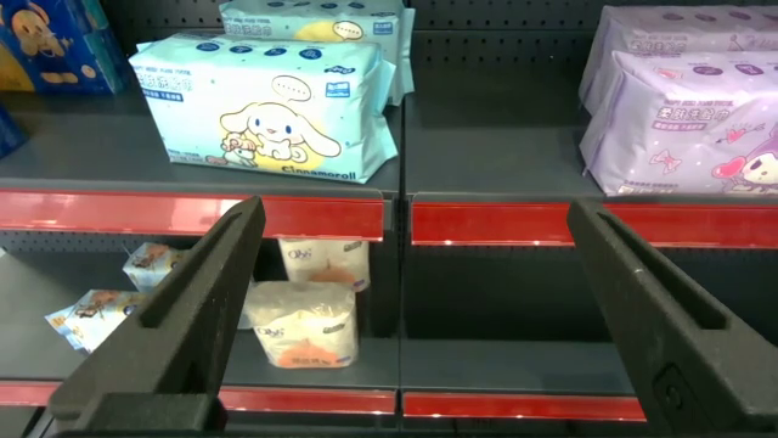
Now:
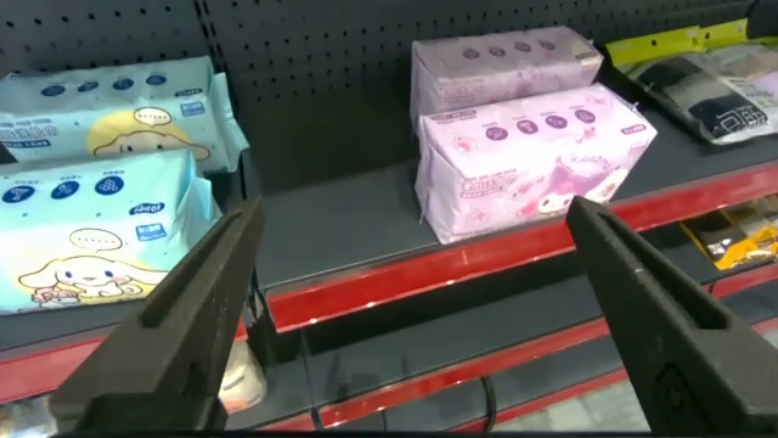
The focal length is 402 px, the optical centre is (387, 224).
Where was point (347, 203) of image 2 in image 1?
[504, 146]
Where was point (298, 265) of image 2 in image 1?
[448, 182]
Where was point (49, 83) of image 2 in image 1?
[273, 0]
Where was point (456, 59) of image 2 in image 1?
[654, 19]
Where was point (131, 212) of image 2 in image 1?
[326, 70]
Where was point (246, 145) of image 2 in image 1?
[411, 89]
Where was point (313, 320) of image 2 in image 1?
[448, 242]
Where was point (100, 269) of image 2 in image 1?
[283, 122]
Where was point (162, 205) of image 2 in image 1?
[353, 69]
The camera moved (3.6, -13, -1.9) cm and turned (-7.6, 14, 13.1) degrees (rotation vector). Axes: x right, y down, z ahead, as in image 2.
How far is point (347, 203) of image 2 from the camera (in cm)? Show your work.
In image 1: (504, 146)
Lens distortion: small
Without the rotation = (504, 146) rotated by (7.6, -14, -13.1) degrees = (379, 79)
Disparity in y = 79 − 203 = -124 px
Pixels from centre = 79 − 224 = -145 px
Depth = (focal length × move down − pixels from centre × move ahead) / disparity = (402 × (-13) − (-145) × (-1.9)) / (-124) = (-5226 − 275.5) / (-124) = -5501.5 / (-124) = 44.4 cm
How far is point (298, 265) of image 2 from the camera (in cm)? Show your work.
In image 1: (448, 182)
Lens distortion: small
Without the rotation = (448, 182) rotated by (7.6, -14, -13.1) degrees = (333, 126)
Disparity in y = 126 − 265 = -139 px
Pixels from centre = 126 − 224 = -98 px
Depth = (focal length × move down − pixels from centre × move ahead) / disparity = (402 × (-13) − (-98) × (-1.9)) / (-139) = (-5226 − 186.2) / (-139) = -5412.2 / (-139) = 38.9 cm
